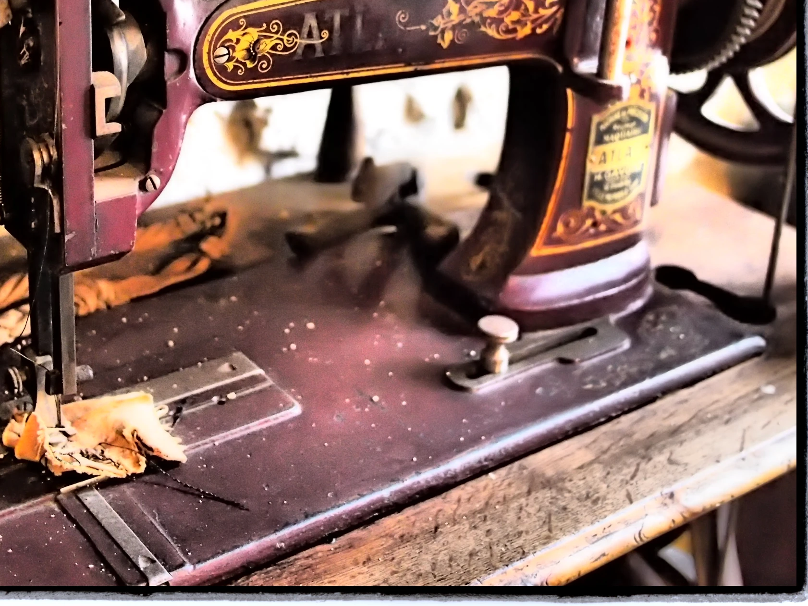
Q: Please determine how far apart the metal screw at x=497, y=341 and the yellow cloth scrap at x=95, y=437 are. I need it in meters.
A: Around 0.17 m, point to point.
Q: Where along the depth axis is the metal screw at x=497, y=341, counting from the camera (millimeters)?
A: 745 mm.
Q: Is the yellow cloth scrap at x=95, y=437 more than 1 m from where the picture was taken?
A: no
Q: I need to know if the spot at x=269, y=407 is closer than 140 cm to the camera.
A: yes
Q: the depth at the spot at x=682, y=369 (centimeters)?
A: Depth: 77 cm.
